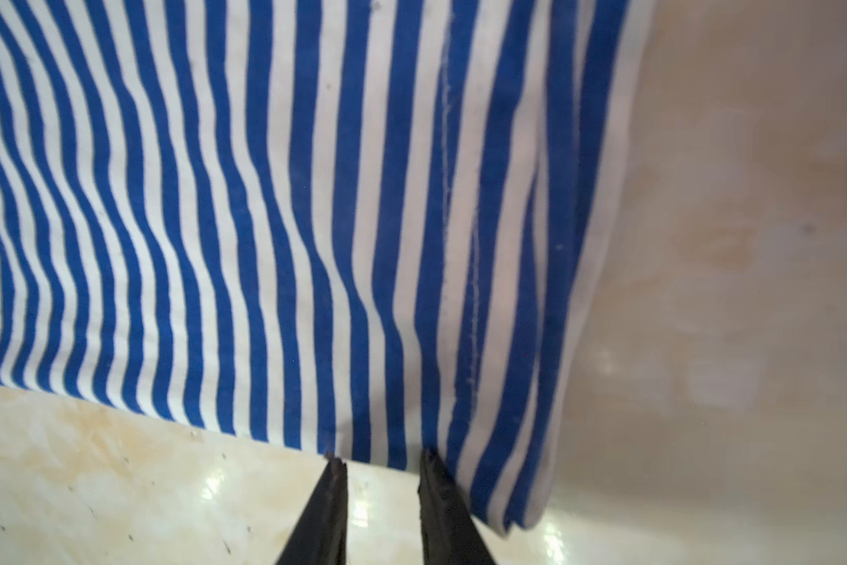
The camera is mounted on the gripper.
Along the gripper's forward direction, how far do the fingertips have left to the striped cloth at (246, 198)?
2.3 cm
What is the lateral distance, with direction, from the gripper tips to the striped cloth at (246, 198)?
Left 3.5 cm
